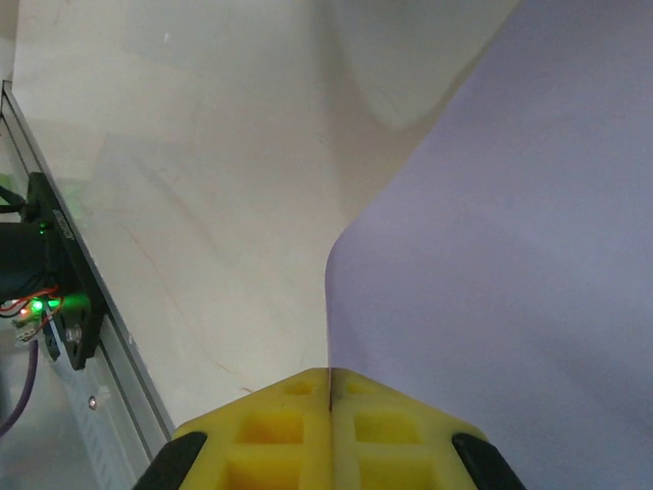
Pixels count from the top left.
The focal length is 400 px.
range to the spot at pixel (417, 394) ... 4.4 inches
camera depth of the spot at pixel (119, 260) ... 10.1 inches
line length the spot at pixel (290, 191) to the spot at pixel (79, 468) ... 13.1 inches
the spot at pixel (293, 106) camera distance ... 5.6 inches
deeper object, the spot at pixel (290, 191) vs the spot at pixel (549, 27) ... the spot at pixel (290, 191)
